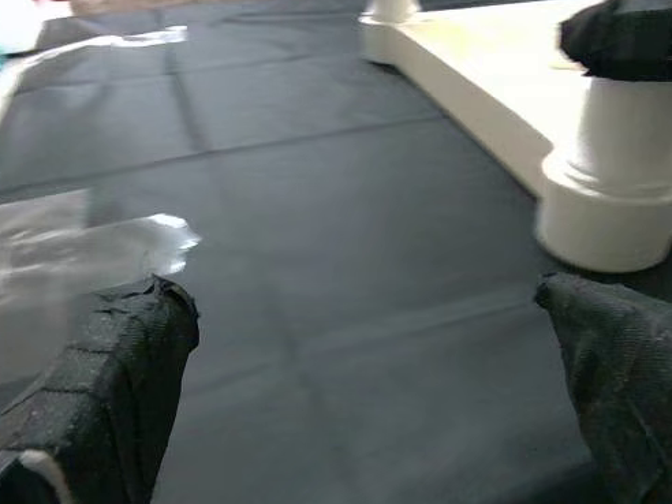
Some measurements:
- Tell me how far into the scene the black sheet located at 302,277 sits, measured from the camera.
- Roughly 24.0 cm.
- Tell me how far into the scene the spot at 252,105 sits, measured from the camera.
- Roughly 42.1 cm.
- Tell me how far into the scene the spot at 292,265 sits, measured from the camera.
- Roughly 24.7 cm.
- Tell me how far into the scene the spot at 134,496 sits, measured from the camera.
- Roughly 7.5 cm.
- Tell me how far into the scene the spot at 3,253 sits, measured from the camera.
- Roughly 26.8 cm.
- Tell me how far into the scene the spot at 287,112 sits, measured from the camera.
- Roughly 40.4 cm.
